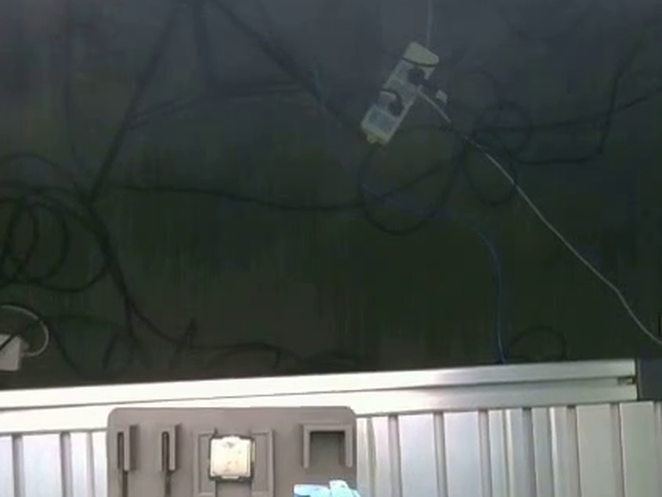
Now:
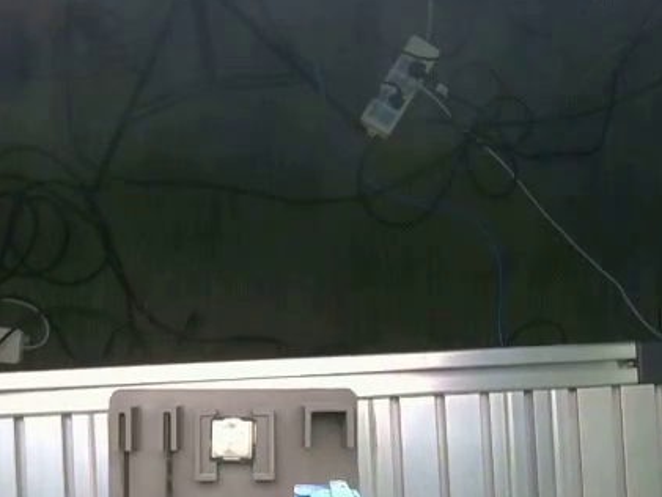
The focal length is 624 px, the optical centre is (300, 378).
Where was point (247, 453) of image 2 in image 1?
[246, 472]
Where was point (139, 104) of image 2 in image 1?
[138, 111]
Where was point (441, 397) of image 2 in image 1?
[439, 414]
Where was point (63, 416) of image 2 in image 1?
[62, 434]
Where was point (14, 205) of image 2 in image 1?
[13, 212]
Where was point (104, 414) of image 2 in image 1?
[103, 432]
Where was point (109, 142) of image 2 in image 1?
[108, 149]
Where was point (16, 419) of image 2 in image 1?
[14, 437]
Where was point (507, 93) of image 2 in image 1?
[506, 100]
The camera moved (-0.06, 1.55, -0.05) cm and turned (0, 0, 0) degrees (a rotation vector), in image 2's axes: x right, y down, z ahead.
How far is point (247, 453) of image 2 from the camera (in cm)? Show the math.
In image 1: (246, 472)
Lens distortion: small
Without the rotation = (246, 472) rotated by (0, 0, 0) degrees = (246, 472)
Parallax in y = 472 − 453 = 19 px
Pixels from centre = 472 − 378 = 94 px
Depth = (focal length × move down − pixels from centre × move ahead) ÷ parallax = (624 × 1.55 − 94 × (-0.05)) ÷ 19 = (967.2 − (-4.7)) ÷ 19 = 971.9 ÷ 19 = 51.2 cm
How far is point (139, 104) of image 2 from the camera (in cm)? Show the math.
In image 1: (138, 111)
Lens distortion: small
Without the rotation = (138, 111) rotated by (0, 0, 0) degrees = (138, 111)
Parallax in y = 111 − 104 = 7 px, too small to triangulate
Estimated depth ≈ 137.1 cm
